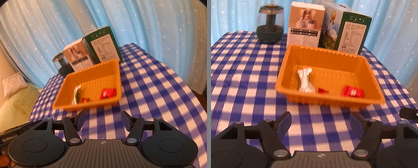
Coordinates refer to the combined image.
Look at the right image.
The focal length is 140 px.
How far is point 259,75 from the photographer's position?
39.7 centimetres

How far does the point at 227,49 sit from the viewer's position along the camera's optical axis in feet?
1.564

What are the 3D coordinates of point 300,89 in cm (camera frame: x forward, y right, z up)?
(36.5, -3.7, -1.4)

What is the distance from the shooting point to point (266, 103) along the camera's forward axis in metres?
0.327

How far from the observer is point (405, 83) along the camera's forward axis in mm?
1056

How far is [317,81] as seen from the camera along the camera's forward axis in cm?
42.3

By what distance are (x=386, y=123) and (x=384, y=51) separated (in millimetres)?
677

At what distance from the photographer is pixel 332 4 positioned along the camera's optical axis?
547mm

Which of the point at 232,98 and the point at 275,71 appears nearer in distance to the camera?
the point at 232,98

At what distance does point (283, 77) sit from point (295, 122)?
10.9 cm

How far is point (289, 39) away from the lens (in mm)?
537

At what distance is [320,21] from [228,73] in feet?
1.276

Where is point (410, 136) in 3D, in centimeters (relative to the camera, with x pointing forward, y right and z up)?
(7.0, 6.5, -3.7)

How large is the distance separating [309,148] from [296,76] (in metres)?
0.225

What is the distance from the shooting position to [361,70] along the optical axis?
44.8 cm

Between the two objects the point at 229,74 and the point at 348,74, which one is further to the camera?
the point at 348,74

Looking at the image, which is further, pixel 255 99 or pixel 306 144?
pixel 255 99
